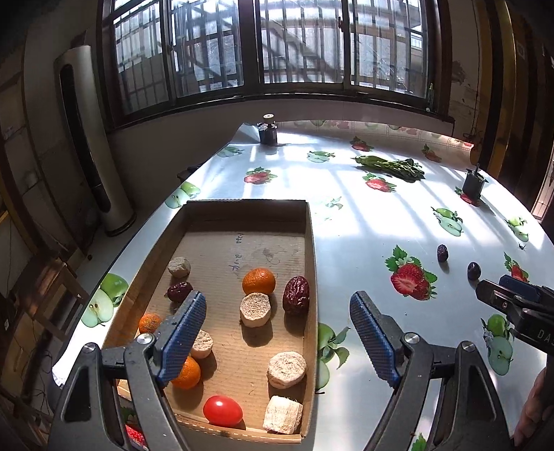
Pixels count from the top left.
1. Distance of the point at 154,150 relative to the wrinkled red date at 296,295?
approx. 172.1cm
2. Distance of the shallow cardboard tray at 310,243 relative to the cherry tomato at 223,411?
approx. 20.2cm
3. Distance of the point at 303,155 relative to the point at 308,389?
approx. 53.9cm
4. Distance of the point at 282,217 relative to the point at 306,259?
approx. 9.1cm
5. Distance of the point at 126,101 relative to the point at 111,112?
approx. 20.6cm
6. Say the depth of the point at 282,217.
approx. 33.5cm
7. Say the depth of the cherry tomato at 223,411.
approx. 11.8cm
